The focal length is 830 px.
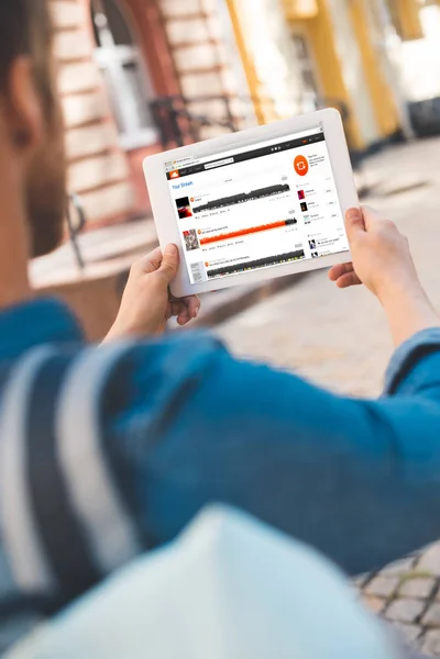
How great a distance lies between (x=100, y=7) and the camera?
333 inches

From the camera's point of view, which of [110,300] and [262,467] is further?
[110,300]

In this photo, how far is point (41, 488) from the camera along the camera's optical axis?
0.43 metres

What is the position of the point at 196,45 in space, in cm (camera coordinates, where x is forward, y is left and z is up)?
(912, 26, 314)

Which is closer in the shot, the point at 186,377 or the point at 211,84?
the point at 186,377

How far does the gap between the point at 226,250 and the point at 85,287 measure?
9.62 ft

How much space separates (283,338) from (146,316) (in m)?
3.23

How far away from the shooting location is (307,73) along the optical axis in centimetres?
1295

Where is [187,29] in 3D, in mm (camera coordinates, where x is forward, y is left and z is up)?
(9008, 354, 3284)

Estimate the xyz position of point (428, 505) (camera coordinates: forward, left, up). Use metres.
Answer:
(0.56, -0.14, -0.12)

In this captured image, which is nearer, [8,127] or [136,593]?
[136,593]

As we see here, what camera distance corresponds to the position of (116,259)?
189 inches

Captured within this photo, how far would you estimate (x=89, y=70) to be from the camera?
7.49 m

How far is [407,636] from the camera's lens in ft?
5.28

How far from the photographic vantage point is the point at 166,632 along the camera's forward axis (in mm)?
430

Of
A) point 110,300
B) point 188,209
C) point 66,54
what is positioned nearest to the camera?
point 188,209

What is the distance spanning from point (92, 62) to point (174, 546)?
7625 millimetres

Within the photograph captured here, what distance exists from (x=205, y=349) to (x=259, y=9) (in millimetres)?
11233

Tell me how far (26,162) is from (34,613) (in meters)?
0.29

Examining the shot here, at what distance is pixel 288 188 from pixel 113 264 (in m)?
3.38

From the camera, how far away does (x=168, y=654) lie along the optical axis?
16.9 inches

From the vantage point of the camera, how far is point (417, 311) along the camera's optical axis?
786mm

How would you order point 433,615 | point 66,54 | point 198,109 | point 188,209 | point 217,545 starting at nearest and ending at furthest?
point 217,545 < point 188,209 < point 433,615 < point 66,54 < point 198,109
